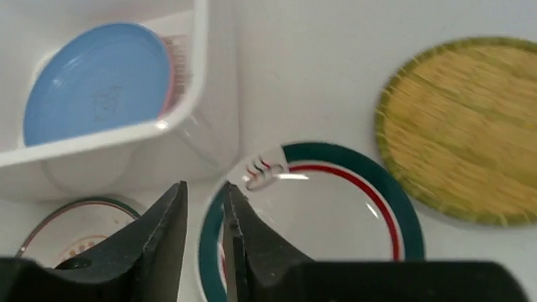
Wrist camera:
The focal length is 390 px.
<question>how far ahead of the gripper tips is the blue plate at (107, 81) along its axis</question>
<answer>I'd say 0.273m.</answer>
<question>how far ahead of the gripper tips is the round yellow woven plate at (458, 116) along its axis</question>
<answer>I'd say 0.166m.</answer>
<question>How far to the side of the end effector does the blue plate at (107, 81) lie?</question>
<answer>0.129m left, approximately.</answer>
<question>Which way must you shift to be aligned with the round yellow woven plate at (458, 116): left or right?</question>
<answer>My answer: right.</answer>
